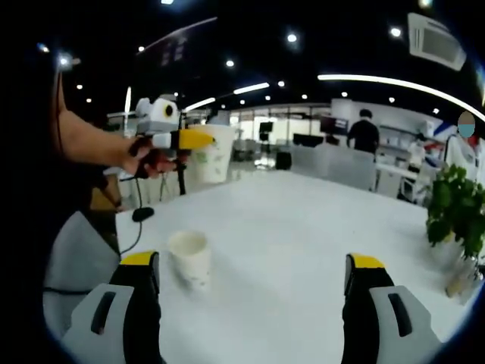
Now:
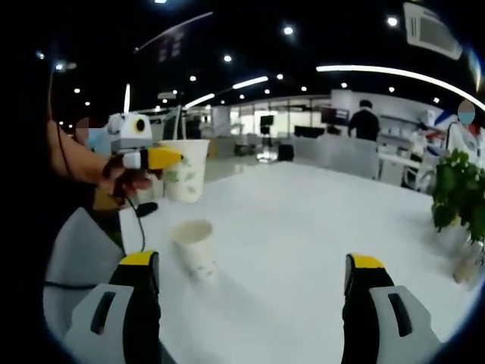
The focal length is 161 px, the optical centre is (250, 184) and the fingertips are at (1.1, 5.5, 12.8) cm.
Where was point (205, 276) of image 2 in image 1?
[199, 286]
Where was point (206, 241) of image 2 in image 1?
[200, 254]
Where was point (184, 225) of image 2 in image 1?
[178, 237]
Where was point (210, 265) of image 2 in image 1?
[204, 276]
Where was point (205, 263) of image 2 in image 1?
[199, 274]
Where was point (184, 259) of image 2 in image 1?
[178, 270]
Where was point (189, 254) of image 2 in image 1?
[183, 265]
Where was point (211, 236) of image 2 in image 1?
[206, 250]
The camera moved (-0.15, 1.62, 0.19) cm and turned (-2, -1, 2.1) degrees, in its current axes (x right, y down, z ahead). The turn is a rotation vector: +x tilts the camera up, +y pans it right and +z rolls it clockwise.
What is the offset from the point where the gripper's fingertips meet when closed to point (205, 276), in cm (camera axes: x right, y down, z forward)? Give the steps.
Same point in image 1: (199, 286)
Lens distortion: too large to triangulate
Estimated depth ≈ 25.1 cm
Right of the camera ≈ -8.2 cm
Down from the camera ≈ 16.8 cm
Offset = (right, down, depth) - fingertips = (-8.2, 16.8, 25.1) - (1.1, 5.5, 12.8) = (-9.3, 11.3, 12.3) cm
Between the fingers? no
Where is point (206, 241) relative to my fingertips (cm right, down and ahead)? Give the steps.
Same point in image 1: (200, 254)
Lens distortion: small
Without the rotation = (200, 254) rotated by (2, 1, -2.1) degrees = (206, 249)
Shift in y = 249 - 241 = 8 px, too small to triangulate
Estimated depth ≈ 22.7 cm
Right of the camera ≈ -6.7 cm
Down from the camera ≈ 8.7 cm
Offset = (right, down, depth) - fingertips = (-6.7, 8.7, 22.7) - (1.1, 5.5, 12.8) = (-7.8, 3.2, 9.9) cm
Between the fingers? no
